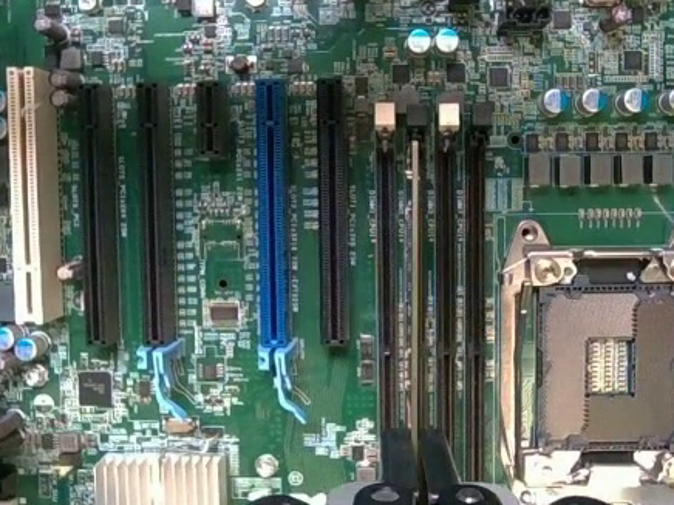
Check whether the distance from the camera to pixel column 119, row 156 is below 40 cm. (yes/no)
Yes

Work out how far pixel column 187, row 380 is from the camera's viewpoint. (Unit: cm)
Approx. 22 cm

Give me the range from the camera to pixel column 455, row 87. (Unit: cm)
Approx. 21 cm

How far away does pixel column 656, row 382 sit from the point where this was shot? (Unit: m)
Approx. 0.21 m

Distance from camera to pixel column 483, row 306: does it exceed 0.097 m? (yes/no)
Yes

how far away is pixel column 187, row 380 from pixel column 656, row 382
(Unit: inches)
Approx. 7 in

